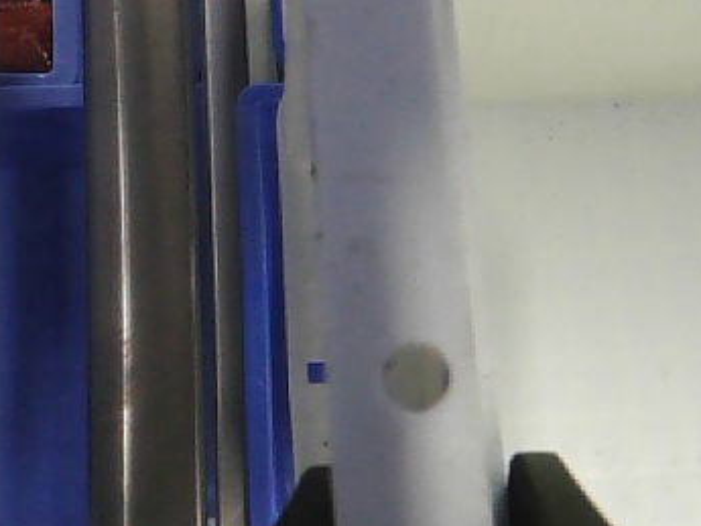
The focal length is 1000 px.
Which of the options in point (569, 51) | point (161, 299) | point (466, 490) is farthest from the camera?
point (161, 299)

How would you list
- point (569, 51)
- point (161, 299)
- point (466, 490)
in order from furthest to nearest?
point (161, 299) → point (569, 51) → point (466, 490)

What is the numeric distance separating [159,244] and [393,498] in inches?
11.65

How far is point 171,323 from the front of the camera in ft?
1.21

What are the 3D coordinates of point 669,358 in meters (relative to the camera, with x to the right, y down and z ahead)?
(0.095, 0.029, 0.294)

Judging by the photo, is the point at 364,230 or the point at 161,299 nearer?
the point at 364,230

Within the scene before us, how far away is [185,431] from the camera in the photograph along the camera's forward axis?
362 millimetres

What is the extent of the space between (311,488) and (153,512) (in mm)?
261

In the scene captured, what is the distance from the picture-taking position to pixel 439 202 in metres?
0.09

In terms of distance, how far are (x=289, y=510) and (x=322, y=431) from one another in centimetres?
1.6

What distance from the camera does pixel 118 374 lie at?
0.36 metres

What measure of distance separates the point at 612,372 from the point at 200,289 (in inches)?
6.26

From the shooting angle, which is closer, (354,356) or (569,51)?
(354,356)

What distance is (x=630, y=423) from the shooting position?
28.3cm

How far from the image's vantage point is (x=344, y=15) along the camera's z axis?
9.9 centimetres

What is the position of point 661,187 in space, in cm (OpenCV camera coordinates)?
(9.5, -2.3, 30.2)

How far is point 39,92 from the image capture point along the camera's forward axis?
792 millimetres

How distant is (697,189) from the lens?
30.3 cm

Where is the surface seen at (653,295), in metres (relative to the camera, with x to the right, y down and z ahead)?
(0.091, 0.010, 0.296)

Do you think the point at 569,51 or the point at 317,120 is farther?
the point at 569,51

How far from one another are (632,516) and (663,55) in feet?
0.42

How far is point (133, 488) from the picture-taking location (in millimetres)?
352

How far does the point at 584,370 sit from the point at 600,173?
6.0cm
